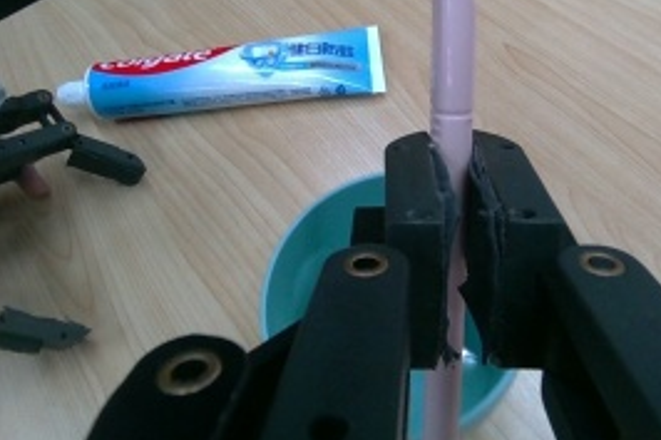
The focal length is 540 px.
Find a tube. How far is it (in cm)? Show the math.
Position in the image: (324, 65)
Edge pixels: (217, 49), (222, 106)
Size in the image = sqrt((222 - 217)**2 + (106 - 49)**2) = 57 px
Physical size ~ 3.7 cm
Depth = focal length * physical size / size in the image = 540 * 3.7 / 57 = 35.1 cm
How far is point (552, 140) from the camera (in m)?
0.311
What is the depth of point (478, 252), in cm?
8.4
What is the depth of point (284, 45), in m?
0.350
